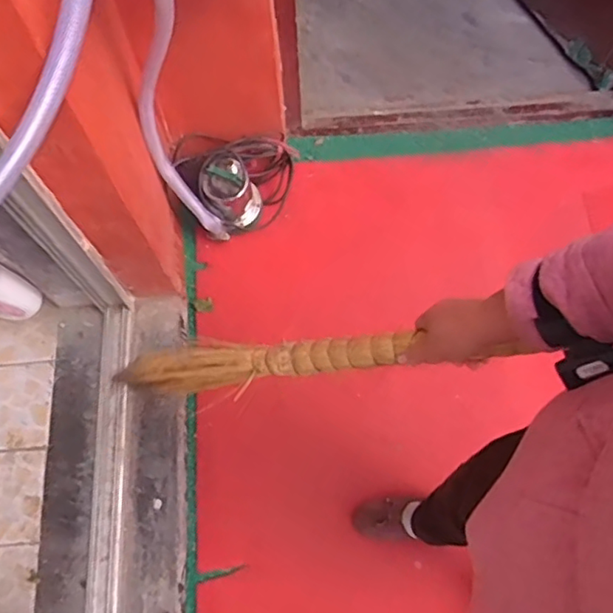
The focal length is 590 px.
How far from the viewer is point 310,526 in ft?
4.615

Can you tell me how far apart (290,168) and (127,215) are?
25.50 inches

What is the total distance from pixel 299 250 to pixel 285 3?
632 millimetres

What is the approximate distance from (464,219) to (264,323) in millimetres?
665

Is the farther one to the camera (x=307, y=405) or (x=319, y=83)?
(x=319, y=83)

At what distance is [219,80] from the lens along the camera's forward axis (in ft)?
4.650

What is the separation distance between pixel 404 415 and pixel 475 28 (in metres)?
1.455

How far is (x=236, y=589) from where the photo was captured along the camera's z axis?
1.350m

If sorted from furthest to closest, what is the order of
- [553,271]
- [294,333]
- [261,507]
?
[294,333] → [261,507] → [553,271]

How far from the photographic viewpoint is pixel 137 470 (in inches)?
53.98

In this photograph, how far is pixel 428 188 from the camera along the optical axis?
5.863 ft

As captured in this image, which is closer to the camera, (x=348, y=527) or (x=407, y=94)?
(x=348, y=527)

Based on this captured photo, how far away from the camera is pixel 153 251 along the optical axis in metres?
1.298

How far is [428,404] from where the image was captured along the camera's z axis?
1.416 m

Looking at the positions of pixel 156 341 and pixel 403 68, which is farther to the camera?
pixel 403 68

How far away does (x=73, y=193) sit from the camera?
1.059 m

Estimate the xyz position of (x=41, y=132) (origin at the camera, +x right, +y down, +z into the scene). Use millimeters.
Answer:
(-348, -229, 782)

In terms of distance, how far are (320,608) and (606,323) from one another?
1.104 meters

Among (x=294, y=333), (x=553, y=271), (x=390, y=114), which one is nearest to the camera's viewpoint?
(x=553, y=271)

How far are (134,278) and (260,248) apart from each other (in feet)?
1.324

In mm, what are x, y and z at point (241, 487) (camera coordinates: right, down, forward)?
(-156, 436, 1434)

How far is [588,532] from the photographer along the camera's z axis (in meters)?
0.308

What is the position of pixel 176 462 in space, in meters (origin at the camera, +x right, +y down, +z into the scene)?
(-0.305, 0.366, 1.393)
